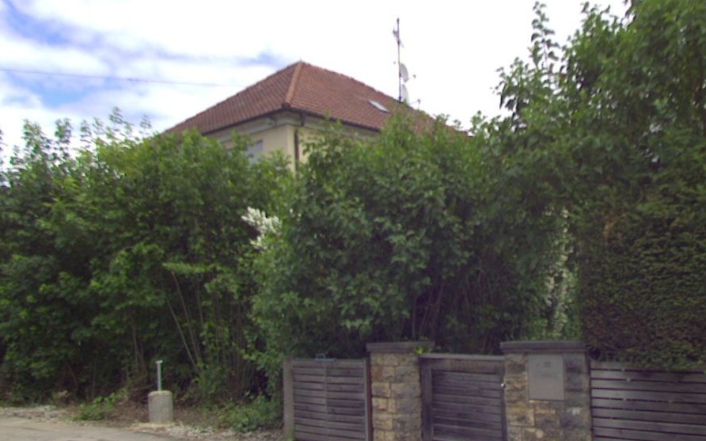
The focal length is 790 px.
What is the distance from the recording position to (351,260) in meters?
8.67

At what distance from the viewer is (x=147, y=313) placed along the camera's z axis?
52.2ft

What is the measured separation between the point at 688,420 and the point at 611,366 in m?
1.19

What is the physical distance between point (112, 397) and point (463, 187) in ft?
30.8

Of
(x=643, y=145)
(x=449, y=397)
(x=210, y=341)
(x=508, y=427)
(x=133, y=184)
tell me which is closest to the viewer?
(x=643, y=145)

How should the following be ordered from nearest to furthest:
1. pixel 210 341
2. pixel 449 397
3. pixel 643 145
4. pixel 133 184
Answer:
pixel 643 145 < pixel 449 397 < pixel 210 341 < pixel 133 184

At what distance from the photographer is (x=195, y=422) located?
1262cm

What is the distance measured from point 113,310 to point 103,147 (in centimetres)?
306

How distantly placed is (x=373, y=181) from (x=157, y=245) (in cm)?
714

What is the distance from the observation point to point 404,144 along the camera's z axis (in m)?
8.44

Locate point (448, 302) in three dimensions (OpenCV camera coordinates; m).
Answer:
(1.10, 0.91, 9.00)

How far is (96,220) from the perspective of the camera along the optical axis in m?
18.2

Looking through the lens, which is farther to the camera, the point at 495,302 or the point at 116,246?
the point at 116,246

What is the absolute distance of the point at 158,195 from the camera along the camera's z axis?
50.0ft

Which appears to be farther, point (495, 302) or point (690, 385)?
point (495, 302)

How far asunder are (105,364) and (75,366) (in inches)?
40.2

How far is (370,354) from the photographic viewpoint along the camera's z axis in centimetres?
901

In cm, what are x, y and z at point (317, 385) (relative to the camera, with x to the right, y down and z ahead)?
(-38, 177, 869)

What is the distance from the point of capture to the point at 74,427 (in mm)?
12120

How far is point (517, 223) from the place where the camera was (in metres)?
7.61

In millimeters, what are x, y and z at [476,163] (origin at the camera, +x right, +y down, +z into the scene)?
(1396, -612, 8883)

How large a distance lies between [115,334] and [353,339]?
9.44m

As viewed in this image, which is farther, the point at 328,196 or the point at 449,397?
the point at 328,196
